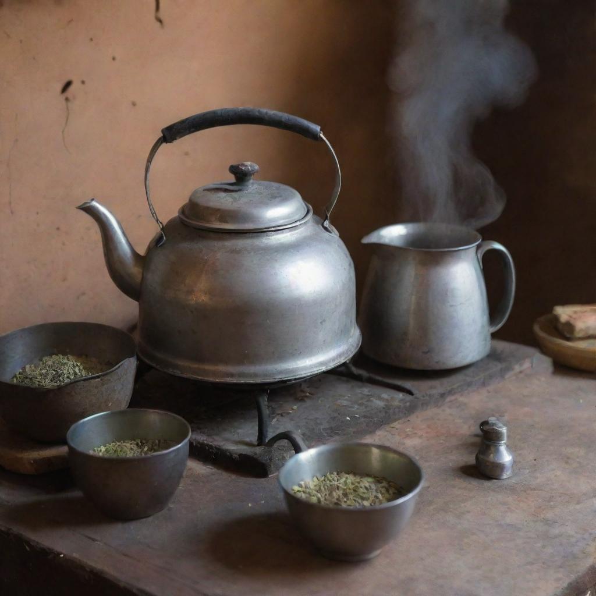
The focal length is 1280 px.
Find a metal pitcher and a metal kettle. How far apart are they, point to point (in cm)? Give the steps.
Metal pitcher: pixel (430, 297), depth ≈ 126.3 cm
Metal kettle: pixel (238, 272), depth ≈ 110.4 cm
Offset across the image ≈ 18.4 cm
Depth offset = 126.3 - 110.4 = 15.9 cm
Distance = √(offset across the image² + depth offset²) = √(18.4² + 15.9²) = 24.3 cm
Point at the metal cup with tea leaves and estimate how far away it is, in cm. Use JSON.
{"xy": [350, 496], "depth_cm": 101.2}
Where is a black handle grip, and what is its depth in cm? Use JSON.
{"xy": [240, 119], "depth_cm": 115.1}
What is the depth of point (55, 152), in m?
1.264
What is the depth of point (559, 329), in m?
1.379
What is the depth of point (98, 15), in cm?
126.8
